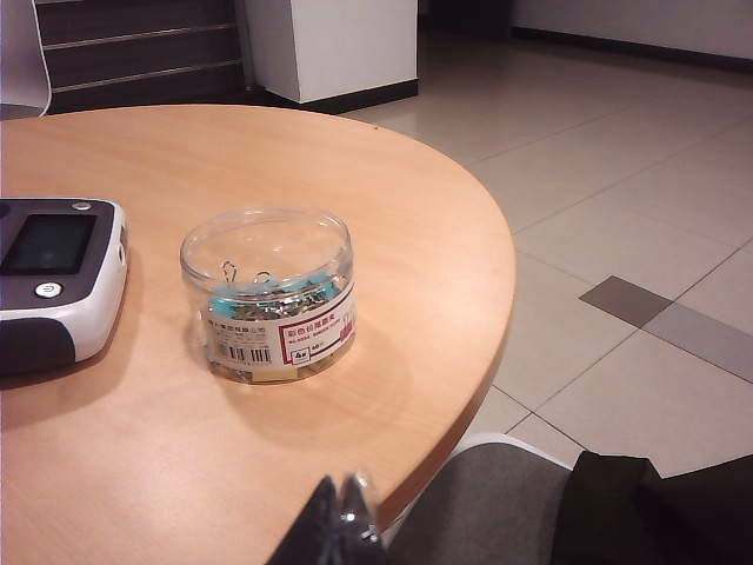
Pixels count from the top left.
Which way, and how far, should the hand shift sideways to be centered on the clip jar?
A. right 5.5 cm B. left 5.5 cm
B
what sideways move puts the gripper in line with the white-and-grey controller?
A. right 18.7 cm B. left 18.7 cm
B
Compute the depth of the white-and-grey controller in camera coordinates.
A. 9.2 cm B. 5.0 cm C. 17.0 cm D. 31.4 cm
D
